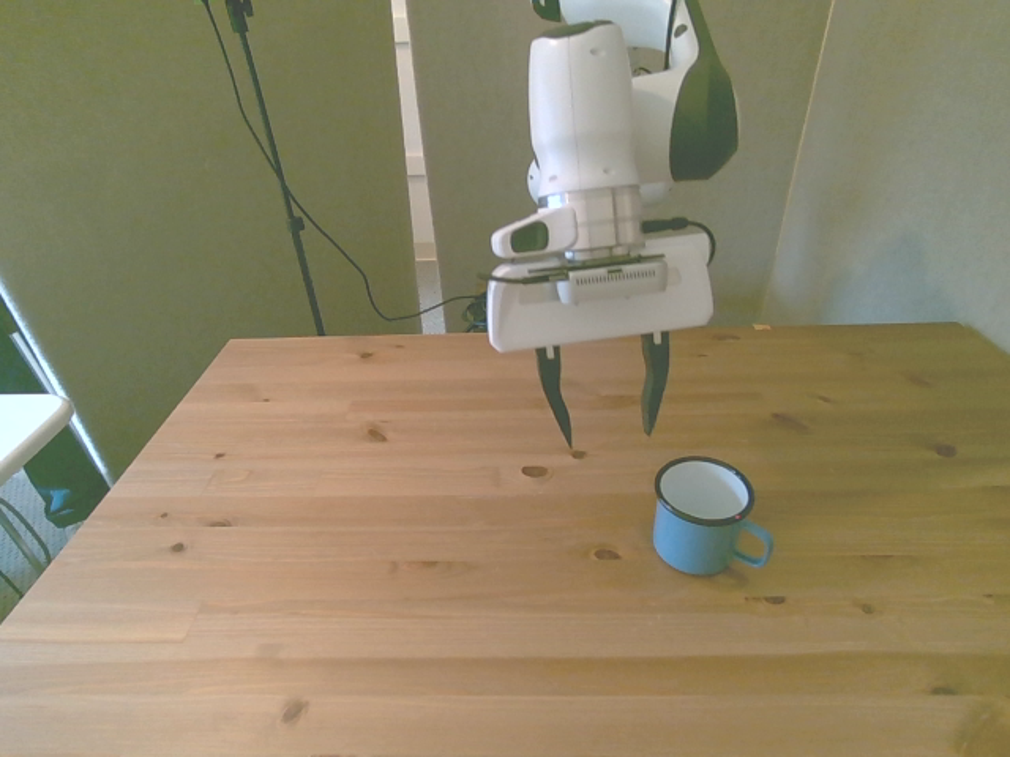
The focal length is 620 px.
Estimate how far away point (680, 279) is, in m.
0.539
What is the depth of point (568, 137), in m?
0.483
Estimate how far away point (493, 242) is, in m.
0.510
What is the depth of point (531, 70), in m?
0.497
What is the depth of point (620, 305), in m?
0.539
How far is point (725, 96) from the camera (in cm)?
52.8
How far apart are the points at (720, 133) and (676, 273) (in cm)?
12.5
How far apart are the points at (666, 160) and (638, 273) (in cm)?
10.9
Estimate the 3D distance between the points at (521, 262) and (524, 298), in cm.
3.3
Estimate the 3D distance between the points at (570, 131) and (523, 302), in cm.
14.0
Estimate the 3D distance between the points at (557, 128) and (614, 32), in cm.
8.3
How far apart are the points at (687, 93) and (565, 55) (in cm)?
12.4
